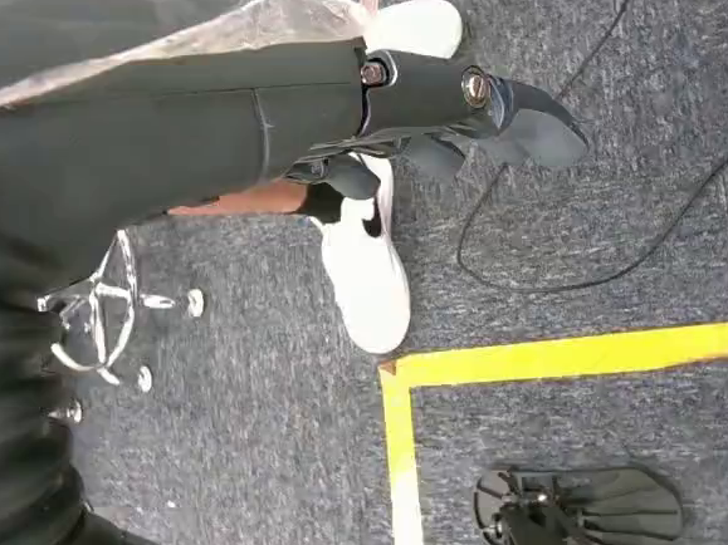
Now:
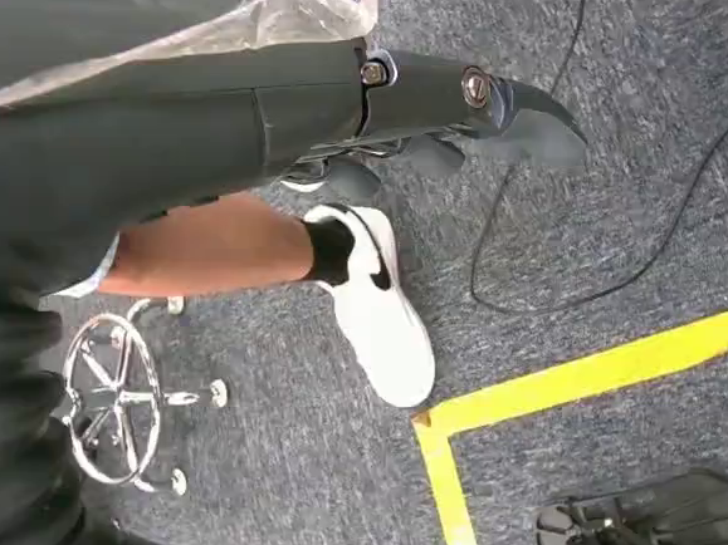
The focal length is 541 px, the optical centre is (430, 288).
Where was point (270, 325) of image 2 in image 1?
[256, 246]
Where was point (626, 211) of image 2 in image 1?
[625, 207]
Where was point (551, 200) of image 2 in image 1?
[555, 180]
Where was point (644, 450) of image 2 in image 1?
[590, 436]
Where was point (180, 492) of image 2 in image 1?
[144, 389]
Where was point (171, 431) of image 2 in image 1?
[143, 330]
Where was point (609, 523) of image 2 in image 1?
[542, 497]
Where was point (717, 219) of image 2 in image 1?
[710, 234]
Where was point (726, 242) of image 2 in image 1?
[712, 259]
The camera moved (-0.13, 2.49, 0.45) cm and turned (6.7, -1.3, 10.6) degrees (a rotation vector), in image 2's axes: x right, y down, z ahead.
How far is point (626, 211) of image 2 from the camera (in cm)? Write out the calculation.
Match in image 1: (625, 207)
Lens distortion: small
With the camera's turn undone = (625, 207) rotated by (-6.7, 1.3, -10.6) degrees = (624, 235)
Parallax in y = 235 - 211 = 24 px
Pixels from centre = 235 - 288 = -53 px
Depth = (focal length × move down - pixels from centre × move ahead) / parallax = (541 × 2.49 - (-53) × 0.45) / 24 = (1347.09 - (-23.85)) / 24 = 1370.94 / 24 = 57.1 cm
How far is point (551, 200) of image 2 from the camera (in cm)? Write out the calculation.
Match in image 1: (555, 180)
Lens distortion: small
With the camera's turn undone = (555, 180) rotated by (-6.7, 1.3, -10.6) degrees = (550, 222)
Parallax in y = 222 - 200 = 22 px
Pixels from centre = 222 - 288 = -66 px
Depth = (focal length × move down - pixels from centre × move ahead) / parallax = (541 × 2.49 - (-66) × 0.45) / 22 = (1347.09 - (-29.7)) / 22 = 1376.79 / 22 = 62.6 cm
